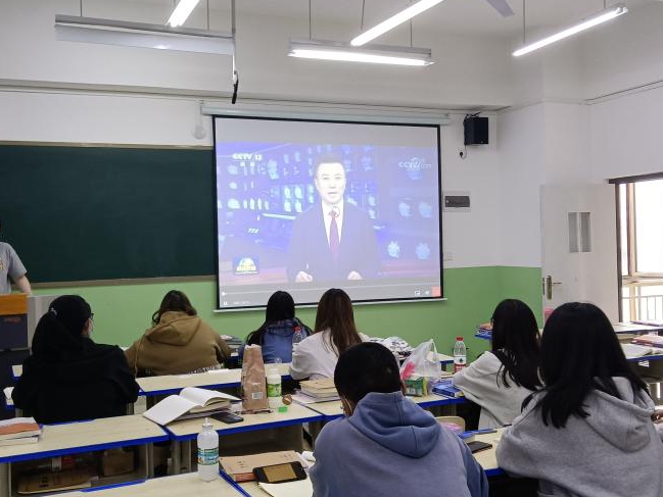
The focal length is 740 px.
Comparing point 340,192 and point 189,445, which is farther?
point 340,192

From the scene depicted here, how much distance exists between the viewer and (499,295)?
8.44 meters

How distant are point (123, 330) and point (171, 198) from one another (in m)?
1.28

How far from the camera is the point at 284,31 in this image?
7.10m

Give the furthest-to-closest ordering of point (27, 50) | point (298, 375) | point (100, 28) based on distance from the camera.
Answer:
point (27, 50)
point (100, 28)
point (298, 375)

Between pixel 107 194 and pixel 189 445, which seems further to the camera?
pixel 107 194

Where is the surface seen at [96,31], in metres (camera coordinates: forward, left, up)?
(5.16, 1.65, 1.53)

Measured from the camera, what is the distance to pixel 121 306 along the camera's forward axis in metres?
6.61

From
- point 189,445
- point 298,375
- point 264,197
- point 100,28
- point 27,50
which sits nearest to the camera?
point 189,445

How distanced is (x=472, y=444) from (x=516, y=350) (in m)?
0.66

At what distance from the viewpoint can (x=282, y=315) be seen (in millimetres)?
4859

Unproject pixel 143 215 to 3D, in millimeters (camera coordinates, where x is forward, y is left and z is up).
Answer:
(6695, 1714, 297)

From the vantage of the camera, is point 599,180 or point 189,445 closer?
point 189,445

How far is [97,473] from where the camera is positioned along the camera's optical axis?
134 inches

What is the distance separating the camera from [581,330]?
228 centimetres

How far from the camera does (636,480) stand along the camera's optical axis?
88.1 inches

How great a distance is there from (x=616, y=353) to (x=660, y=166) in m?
5.55

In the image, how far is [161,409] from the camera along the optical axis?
3.35 meters

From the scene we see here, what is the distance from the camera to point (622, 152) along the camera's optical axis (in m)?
7.65

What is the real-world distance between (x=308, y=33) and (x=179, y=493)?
18.7 feet

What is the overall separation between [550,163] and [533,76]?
967mm

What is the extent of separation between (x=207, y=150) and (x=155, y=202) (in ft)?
2.32

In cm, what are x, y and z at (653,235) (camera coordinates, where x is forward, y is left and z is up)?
(1062, -458, 19)
